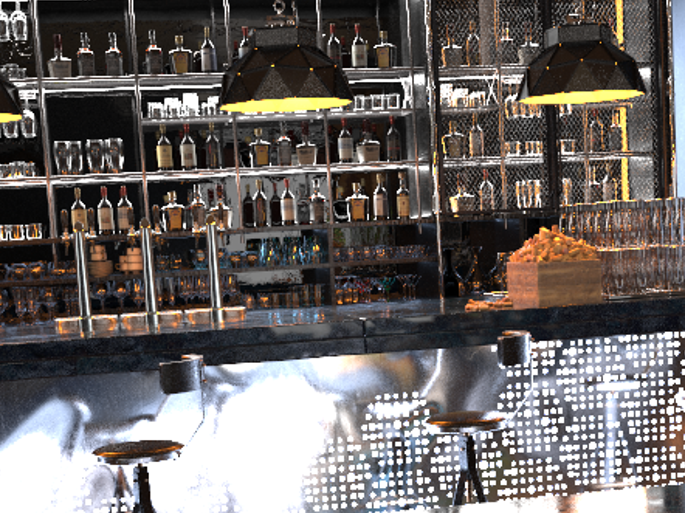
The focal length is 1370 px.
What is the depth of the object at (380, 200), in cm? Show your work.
Edge pixels: (378, 174), (382, 221)
Physical size ≈ 30.3 cm
Apparent size = √((382 - 378)² + (221 - 174)²) = 47 px
Depth = focal length × physical size / apparent size = 1370 × 30.3 / 47 = 883.2 cm
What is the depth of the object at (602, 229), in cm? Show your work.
Edge pixels: (603, 201), (601, 250)
Physical size ≈ 22.2 cm
Apparent size = √((603 - 601)² + (250 - 201)²) = 49 px
Depth = focal length × physical size / apparent size = 1370 × 22.2 / 49 = 620.7 cm
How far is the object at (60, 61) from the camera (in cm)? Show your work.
Edge pixels: (58, 34), (58, 79)
Physical size ≈ 27.0 cm
Apparent size = 79 - 34 = 45 px
Depth = focal length × physical size / apparent size = 1370 × 27.0 / 45 = 822.0 cm
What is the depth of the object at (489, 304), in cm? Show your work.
Edge pixels: (465, 306), (512, 303)
Physical size ≈ 20.3 cm
Apparent size = √((512 - 465)² + (306 - 303)²) = 47 px
Depth = focal length × physical size / apparent size = 1370 × 20.3 / 47 = 591.7 cm
